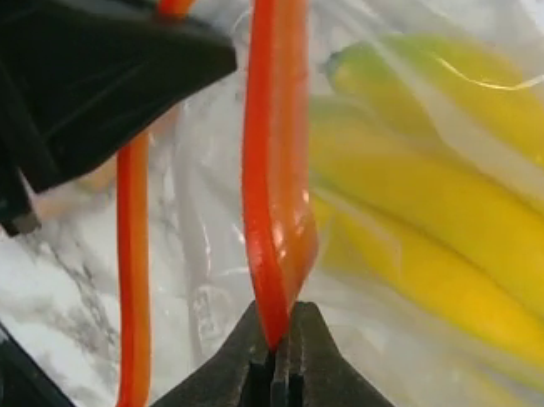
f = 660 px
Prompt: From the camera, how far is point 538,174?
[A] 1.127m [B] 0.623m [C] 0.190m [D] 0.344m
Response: D

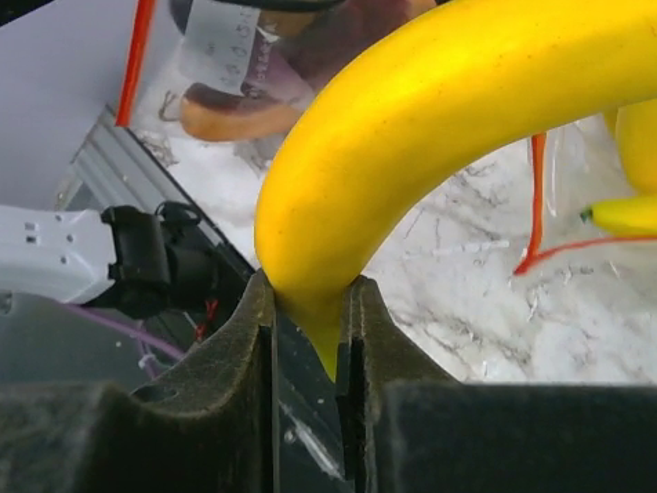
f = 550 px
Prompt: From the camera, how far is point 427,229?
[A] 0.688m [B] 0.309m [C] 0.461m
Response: C

